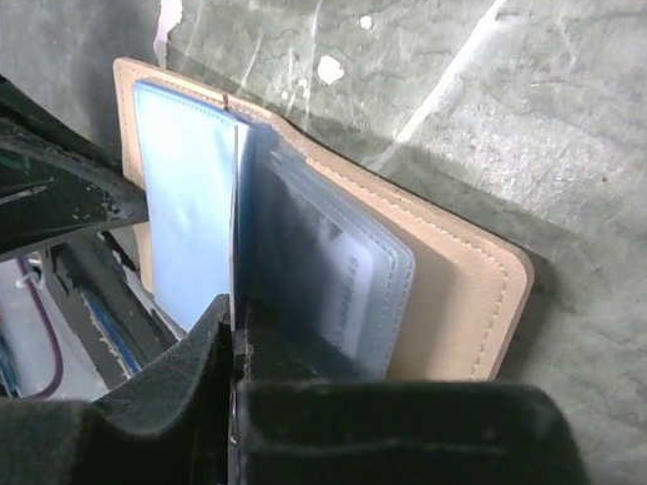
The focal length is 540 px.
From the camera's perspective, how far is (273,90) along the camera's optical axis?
0.481 ft

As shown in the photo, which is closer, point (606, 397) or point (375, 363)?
point (606, 397)

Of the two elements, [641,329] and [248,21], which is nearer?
[641,329]

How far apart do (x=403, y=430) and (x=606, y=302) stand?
0.076 meters

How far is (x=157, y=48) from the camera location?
0.189 meters

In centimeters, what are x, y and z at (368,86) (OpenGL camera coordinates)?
(1.0, 3.5, -12.2)

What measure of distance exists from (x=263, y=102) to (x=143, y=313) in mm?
157

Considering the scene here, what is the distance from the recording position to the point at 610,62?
8.6cm

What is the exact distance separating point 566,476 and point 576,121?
0.073 metres

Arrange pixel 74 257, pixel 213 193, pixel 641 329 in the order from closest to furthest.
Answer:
pixel 641 329, pixel 213 193, pixel 74 257

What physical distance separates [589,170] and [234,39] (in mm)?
103

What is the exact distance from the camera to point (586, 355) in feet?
0.332

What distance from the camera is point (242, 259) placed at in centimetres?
15.8

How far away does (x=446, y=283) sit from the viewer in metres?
0.113

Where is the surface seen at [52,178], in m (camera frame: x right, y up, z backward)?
(-0.104, 0.024, -0.197)

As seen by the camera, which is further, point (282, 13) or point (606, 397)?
point (282, 13)

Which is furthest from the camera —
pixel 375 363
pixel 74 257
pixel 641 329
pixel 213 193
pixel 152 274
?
pixel 74 257

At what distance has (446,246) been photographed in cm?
11.0

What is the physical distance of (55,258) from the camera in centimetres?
35.9

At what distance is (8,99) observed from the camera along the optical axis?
0.195 m

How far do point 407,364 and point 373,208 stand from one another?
0.037 meters

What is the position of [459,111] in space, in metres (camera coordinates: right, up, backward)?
(0.026, 0.025, -0.107)

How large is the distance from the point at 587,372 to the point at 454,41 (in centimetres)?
6.5
